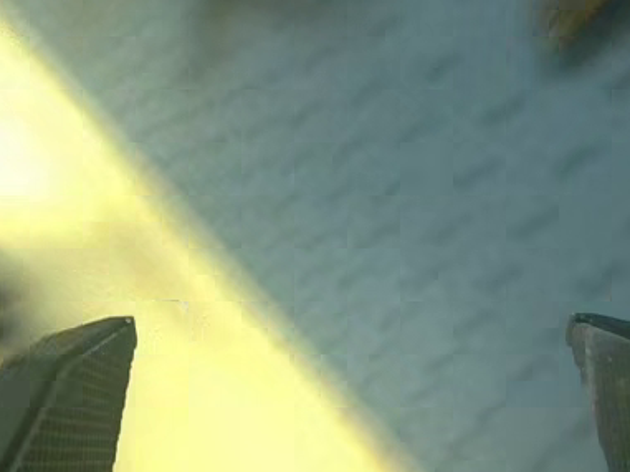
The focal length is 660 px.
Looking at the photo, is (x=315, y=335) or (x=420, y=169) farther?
(x=315, y=335)

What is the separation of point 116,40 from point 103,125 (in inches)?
2.81

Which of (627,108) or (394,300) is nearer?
(627,108)

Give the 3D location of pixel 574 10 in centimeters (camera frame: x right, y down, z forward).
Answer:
(6.2, -5.3, 16.0)

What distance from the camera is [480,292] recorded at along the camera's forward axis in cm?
21.5

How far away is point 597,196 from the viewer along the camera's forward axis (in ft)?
0.57

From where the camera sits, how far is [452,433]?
255 mm

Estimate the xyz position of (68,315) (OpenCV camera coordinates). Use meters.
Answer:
(-0.124, 0.040, 0.322)

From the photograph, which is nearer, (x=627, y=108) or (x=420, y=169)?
(x=627, y=108)

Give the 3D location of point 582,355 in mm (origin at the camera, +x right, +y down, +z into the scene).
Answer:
(42, 19, 103)

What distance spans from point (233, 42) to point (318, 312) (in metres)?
0.12

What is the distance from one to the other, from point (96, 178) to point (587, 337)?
350 mm

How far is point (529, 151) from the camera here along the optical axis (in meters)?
0.18

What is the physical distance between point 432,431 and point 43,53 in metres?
0.34

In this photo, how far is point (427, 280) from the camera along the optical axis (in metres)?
0.23

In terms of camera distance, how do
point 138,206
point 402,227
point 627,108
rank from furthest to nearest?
point 138,206, point 402,227, point 627,108

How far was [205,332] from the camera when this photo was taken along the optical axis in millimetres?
333

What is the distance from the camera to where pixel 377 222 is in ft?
0.79

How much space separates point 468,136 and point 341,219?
73 millimetres

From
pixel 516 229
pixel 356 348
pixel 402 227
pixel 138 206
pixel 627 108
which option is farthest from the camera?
pixel 138 206

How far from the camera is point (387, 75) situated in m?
0.21

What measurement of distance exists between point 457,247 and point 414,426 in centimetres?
9.4

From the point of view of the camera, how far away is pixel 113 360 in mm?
94
